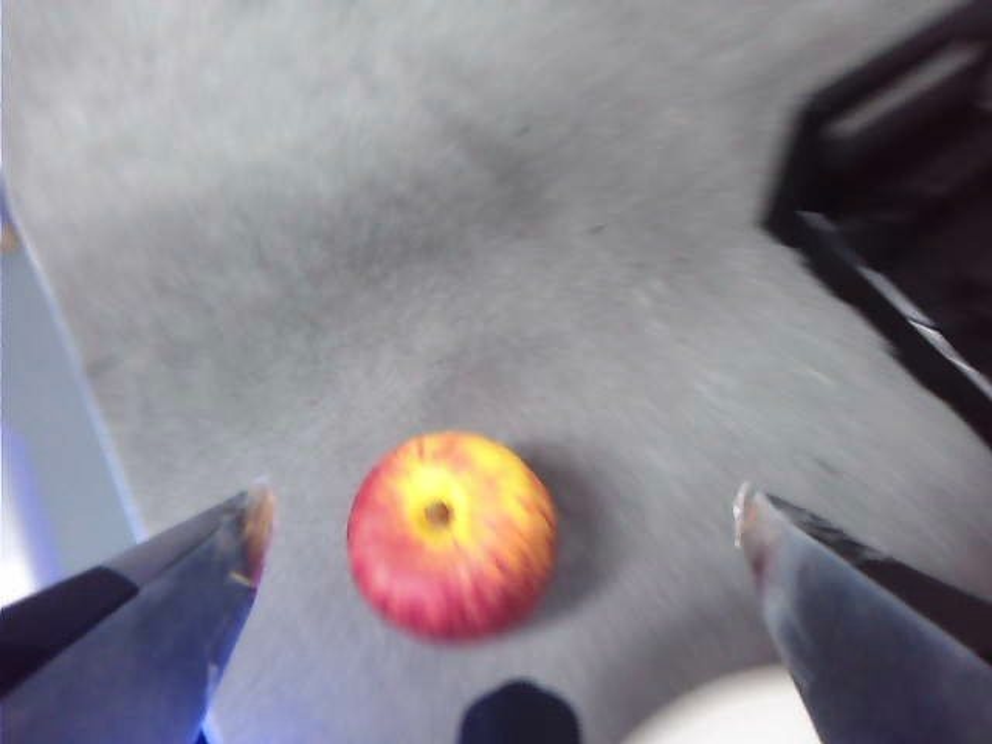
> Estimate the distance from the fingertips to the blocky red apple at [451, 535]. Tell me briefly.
9.5 cm from the fingertips.
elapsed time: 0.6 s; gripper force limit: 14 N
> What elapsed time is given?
0.6 s
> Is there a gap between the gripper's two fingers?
Yes, they are open.
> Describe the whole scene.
A red and yellow apple sits on a mottled grey surface, between the two fingers of a gripper. A black object with raised edges is at the right, and part of a round-edged white object shows at the bottom. The picture is somewhat blurry.
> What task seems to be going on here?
The gripper seems to be about to pick up a piece of fruit.
